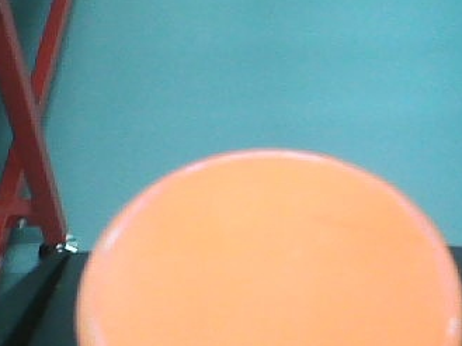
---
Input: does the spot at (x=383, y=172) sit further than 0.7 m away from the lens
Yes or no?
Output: Yes
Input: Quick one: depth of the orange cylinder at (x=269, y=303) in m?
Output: 0.09 m
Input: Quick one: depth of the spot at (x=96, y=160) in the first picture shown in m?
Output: 1.60 m
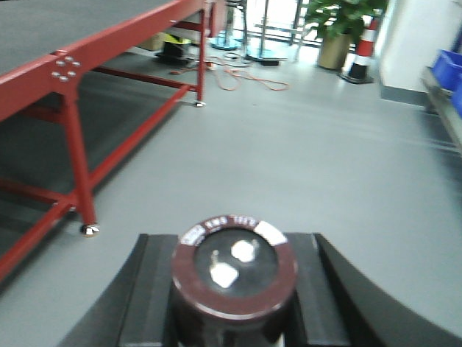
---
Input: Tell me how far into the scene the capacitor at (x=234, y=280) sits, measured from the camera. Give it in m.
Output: 0.10 m
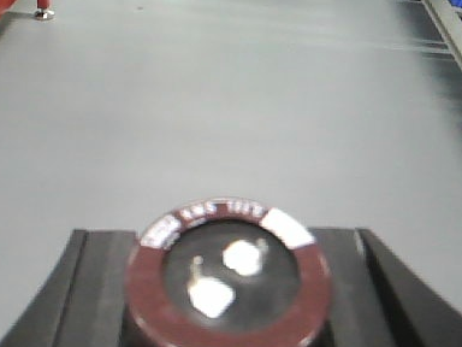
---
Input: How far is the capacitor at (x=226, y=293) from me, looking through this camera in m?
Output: 0.10 m
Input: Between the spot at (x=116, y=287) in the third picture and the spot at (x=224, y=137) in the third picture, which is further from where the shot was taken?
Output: The spot at (x=224, y=137) in the third picture
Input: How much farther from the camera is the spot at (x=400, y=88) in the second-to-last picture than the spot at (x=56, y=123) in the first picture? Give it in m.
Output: 1.09 m
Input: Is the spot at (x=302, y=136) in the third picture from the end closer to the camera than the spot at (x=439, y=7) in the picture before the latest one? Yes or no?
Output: Yes
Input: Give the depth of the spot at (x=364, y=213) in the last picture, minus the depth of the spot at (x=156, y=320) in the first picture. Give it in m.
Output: 1.61 m
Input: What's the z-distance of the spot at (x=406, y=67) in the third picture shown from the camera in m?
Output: 2.33 m
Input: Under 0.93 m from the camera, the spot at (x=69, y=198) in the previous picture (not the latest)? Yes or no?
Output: No
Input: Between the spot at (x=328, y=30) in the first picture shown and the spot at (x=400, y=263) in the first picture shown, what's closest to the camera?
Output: The spot at (x=400, y=263) in the first picture shown
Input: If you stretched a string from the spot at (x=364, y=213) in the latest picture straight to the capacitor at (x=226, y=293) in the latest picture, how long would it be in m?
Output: 1.65 m
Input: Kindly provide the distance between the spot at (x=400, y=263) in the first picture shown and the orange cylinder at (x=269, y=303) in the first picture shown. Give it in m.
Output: 0.02 m
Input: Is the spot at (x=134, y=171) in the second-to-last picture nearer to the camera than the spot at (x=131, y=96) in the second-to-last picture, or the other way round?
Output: The spot at (x=134, y=171) in the second-to-last picture
